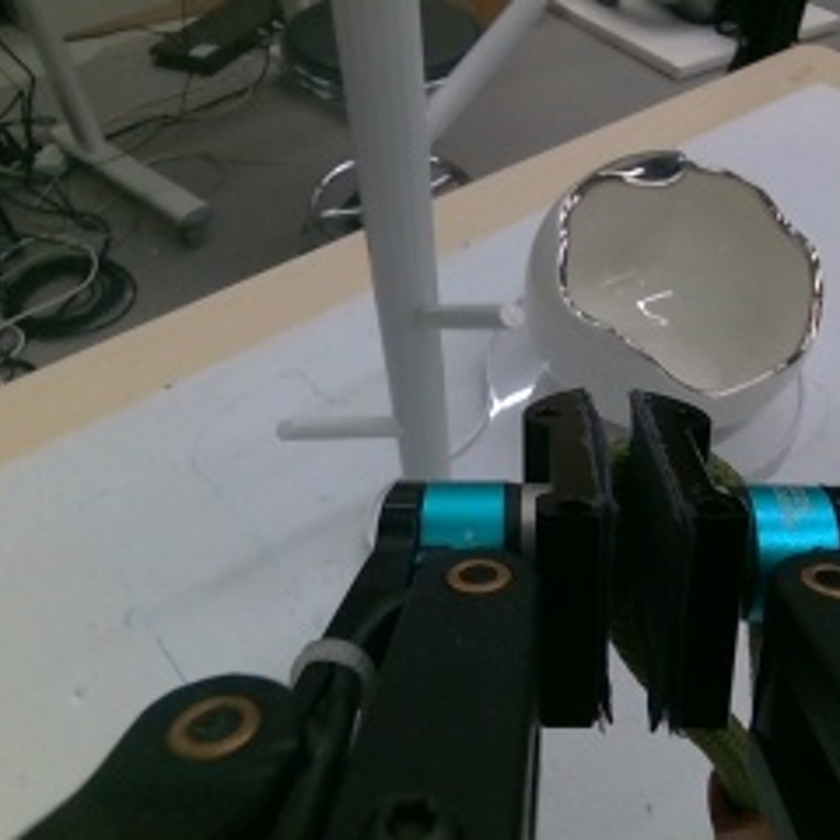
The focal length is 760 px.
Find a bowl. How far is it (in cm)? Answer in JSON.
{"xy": [673, 271], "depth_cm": 38.8}
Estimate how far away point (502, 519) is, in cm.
8.1
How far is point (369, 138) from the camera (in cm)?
19.6
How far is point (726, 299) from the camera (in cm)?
37.8
